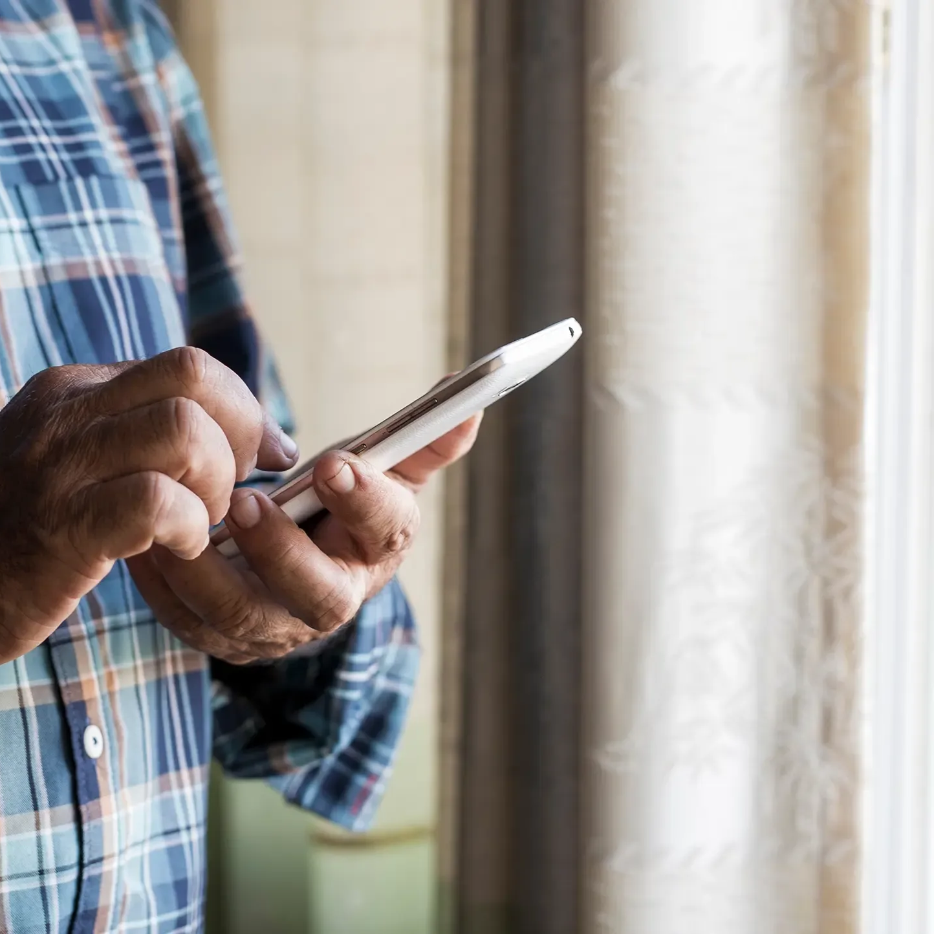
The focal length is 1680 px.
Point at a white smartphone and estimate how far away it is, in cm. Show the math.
Position in the image: (431, 415)
Opposite edges: (215, 544), (577, 326)
Size in the image = sqrt((577 - 215)^2 + (544 - 326)^2) = 423 px
Actual size ≈ 14.0 cm
Depth = focal length * actual size / size in the image = 1680 * 14.0 / 423 = 55.6 cm
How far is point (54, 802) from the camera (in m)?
0.622
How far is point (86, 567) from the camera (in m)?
0.504
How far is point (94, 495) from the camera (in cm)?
49.6
